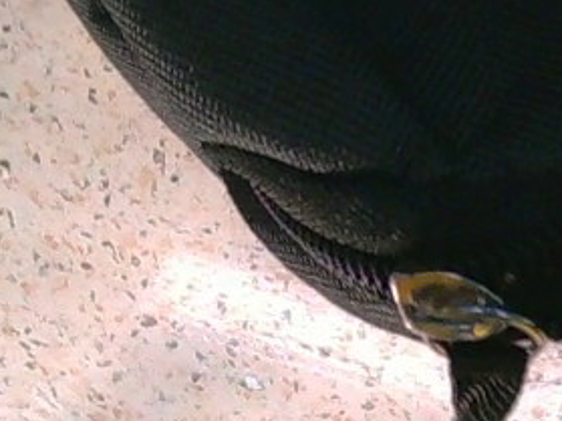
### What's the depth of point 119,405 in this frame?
211 millimetres

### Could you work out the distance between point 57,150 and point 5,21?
32 millimetres

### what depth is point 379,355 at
182 millimetres

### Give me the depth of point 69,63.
193 millimetres

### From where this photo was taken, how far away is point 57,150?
200 millimetres

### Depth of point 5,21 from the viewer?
197 millimetres

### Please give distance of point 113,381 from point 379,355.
71 millimetres

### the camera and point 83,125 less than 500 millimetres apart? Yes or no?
yes

